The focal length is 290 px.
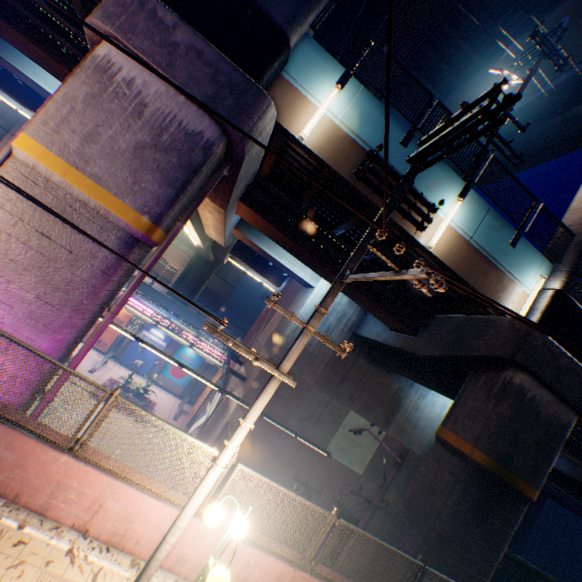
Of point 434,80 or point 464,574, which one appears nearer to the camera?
point 464,574

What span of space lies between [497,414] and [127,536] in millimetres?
9932

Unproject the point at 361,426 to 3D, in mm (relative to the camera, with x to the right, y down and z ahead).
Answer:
(4431, 8491, 18297)

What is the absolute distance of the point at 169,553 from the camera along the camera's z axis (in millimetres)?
5262

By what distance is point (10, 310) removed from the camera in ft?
19.9

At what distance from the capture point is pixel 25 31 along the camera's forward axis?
952cm

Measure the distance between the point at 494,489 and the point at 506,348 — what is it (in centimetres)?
431

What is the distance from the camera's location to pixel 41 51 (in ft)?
31.9

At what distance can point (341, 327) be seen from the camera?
1791cm

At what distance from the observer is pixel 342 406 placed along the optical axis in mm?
17984

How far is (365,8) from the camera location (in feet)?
59.1

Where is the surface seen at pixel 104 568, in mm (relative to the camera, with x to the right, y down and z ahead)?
(-3015, 4483, 4695)

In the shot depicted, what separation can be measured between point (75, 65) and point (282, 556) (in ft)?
50.2

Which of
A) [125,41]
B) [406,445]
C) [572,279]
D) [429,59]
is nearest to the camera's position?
[125,41]

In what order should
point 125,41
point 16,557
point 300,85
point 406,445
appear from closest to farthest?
point 16,557 → point 125,41 → point 300,85 → point 406,445

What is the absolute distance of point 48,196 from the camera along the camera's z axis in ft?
20.3

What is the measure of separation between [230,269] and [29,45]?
3865 cm

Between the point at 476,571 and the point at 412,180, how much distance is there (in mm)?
11554

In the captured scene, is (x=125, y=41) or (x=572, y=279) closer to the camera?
(x=125, y=41)

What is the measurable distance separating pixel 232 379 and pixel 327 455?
874 cm

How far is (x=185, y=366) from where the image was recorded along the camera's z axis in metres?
14.3

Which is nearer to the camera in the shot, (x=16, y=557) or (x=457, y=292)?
(x=16, y=557)

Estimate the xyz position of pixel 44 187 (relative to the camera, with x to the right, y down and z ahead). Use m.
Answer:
(-5.23, -2.19, 6.16)
